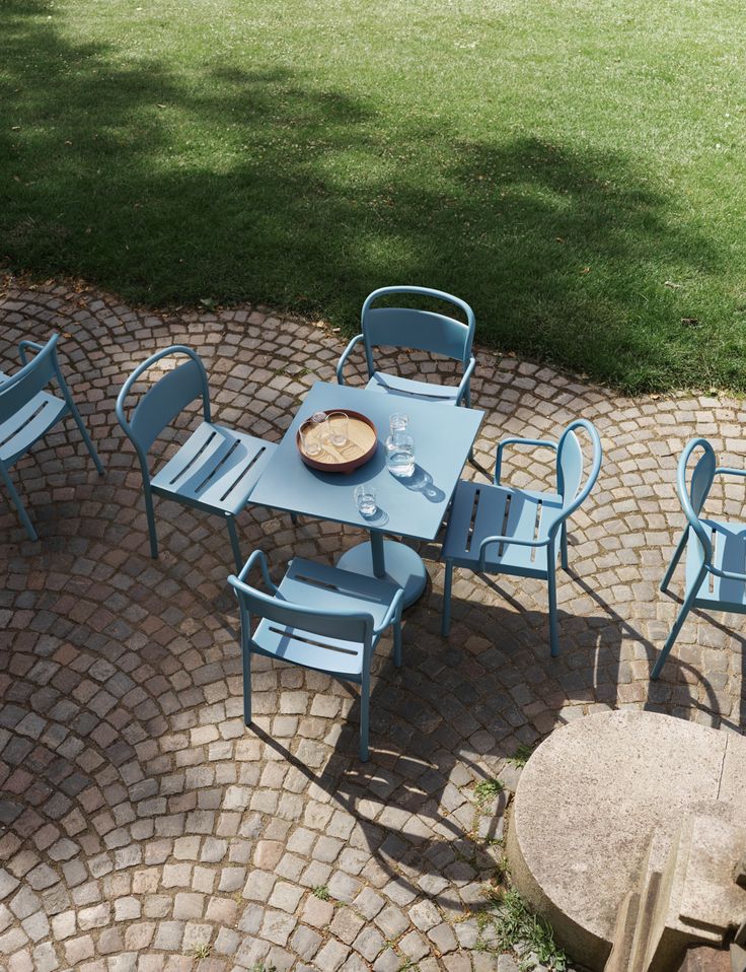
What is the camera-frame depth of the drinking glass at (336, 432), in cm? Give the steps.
Edges: (337, 412), (338, 448)
Physical size across the line of sight ≈ 20.7 cm
Apparent size = √((338 - 337)² + (448 - 412)²) = 36 px
Focal length ≈ 850 px
Depth = focal length × physical size / apparent size = 850 × 20.7 / 36 = 488.8 cm
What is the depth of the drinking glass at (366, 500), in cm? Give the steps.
Edges: (362, 485), (369, 518)
Physical size across the line of sight ≈ 17.9 cm
Apparent size = √((369 - 362)² + (518 - 485)²) = 34 px
Depth = focal length × physical size / apparent size = 850 × 17.9 / 34 = 447.5 cm
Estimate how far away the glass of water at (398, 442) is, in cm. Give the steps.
Edges: (397, 413), (402, 480)
Physical size across the line of sight ≈ 37.5 cm
Apparent size = √((402 - 397)² + (480 - 413)²) = 67 px
Depth = focal length × physical size / apparent size = 850 × 37.5 / 67 = 475.7 cm
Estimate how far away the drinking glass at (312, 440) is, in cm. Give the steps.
Edges: (310, 424), (310, 455)
Physical size across the line of sight ≈ 17.7 cm
Apparent size = 455 - 424 = 31 px
Depth = focal length × physical size / apparent size = 850 × 17.7 / 31 = 485.3 cm
